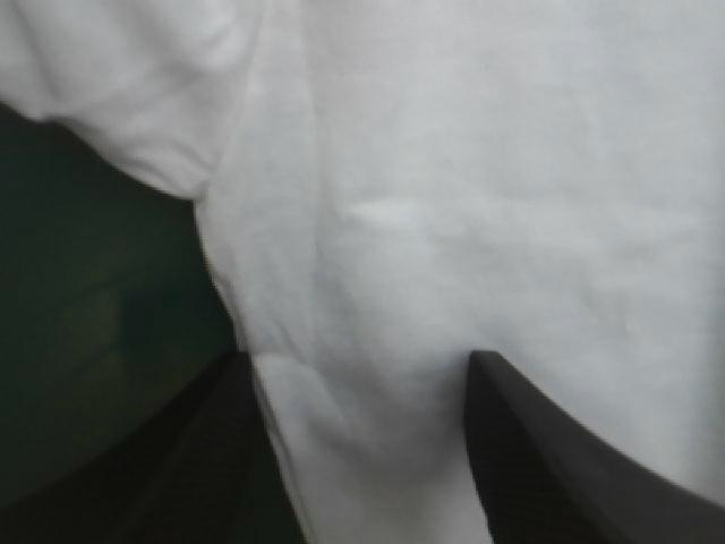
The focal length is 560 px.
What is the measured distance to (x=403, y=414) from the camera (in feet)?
0.406

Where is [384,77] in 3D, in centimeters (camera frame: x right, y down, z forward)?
(0.5, -3.4, 11.3)

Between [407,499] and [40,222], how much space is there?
100mm

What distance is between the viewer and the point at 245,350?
0.389 feet

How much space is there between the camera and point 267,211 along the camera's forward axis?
0.117 m

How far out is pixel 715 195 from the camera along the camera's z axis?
0.119m

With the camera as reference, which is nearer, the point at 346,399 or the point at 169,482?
the point at 169,482

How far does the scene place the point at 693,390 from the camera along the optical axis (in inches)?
4.96

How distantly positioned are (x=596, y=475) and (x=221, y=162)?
86mm

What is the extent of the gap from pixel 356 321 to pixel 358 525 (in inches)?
1.91

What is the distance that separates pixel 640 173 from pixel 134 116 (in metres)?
0.102

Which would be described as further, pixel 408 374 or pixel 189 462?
pixel 408 374

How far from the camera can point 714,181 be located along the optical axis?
4.65 inches

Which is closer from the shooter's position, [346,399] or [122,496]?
[122,496]

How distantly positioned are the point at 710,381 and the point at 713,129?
0.055 metres

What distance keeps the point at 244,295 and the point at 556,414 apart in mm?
65

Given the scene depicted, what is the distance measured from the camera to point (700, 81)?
114mm

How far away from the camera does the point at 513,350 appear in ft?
0.405

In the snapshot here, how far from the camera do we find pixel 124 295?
0.120 meters

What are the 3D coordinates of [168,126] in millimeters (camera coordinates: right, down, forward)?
(-37, -23, 110)

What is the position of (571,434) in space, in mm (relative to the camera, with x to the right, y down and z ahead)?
(32, 28, 84)
